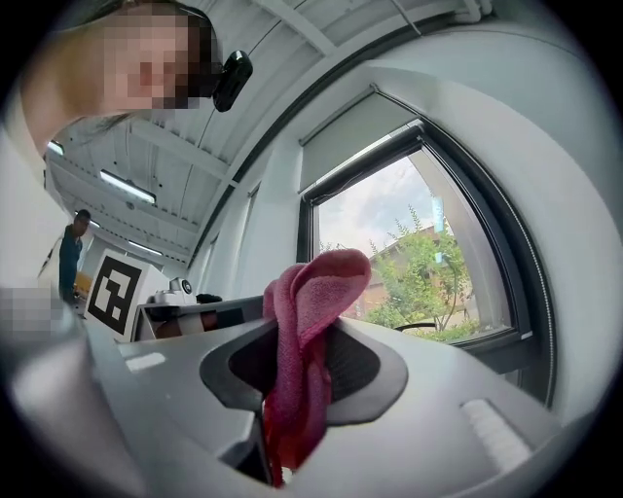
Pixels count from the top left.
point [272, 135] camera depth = 1268 mm
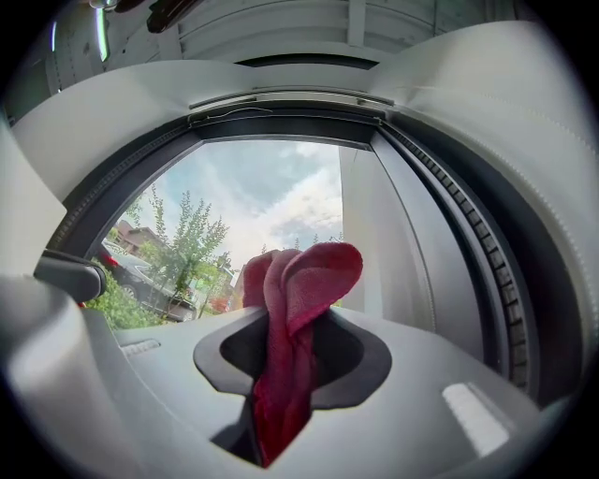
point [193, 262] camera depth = 2570 mm
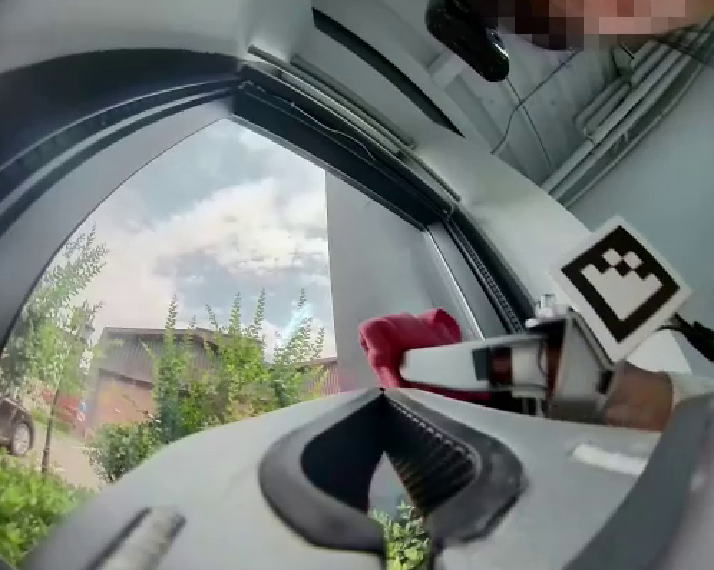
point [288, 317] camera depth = 2417 mm
